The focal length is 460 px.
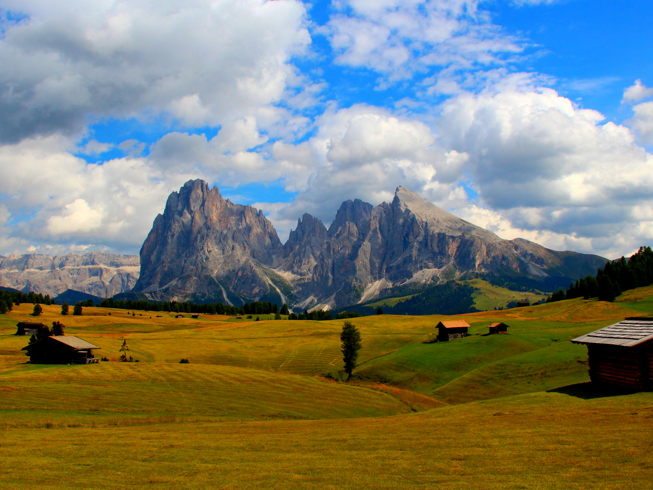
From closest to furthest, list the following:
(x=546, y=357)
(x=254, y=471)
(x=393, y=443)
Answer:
(x=254, y=471)
(x=393, y=443)
(x=546, y=357)

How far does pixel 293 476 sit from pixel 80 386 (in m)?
40.0

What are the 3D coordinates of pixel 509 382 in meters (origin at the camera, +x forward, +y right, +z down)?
(54.75, 21.73, 16.54)

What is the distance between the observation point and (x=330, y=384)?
58436 millimetres

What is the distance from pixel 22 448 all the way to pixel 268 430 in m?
13.5

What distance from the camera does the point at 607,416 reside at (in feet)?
83.0

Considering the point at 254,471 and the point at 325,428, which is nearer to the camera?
the point at 254,471

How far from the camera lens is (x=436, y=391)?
59.1 meters

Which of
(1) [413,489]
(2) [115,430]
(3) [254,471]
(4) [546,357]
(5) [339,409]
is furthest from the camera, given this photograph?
(4) [546,357]

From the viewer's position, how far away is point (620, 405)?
28776 millimetres

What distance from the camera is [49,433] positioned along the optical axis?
2786 cm

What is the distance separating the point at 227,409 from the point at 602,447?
30589mm

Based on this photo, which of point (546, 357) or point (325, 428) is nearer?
point (325, 428)

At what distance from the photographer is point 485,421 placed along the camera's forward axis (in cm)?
2720

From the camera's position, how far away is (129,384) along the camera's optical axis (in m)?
51.2

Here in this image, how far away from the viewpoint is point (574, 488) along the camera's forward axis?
14.0 m

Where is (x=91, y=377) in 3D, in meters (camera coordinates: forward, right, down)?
(56.10, -29.17, 16.54)

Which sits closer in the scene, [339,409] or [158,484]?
[158,484]

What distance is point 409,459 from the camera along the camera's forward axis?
1896 centimetres

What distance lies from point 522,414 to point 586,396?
8949 millimetres

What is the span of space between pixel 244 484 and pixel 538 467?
10.6 meters

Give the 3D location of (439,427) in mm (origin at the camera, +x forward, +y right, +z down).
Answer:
(26786, 6642, 10760)

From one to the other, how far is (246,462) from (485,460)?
983 centimetres
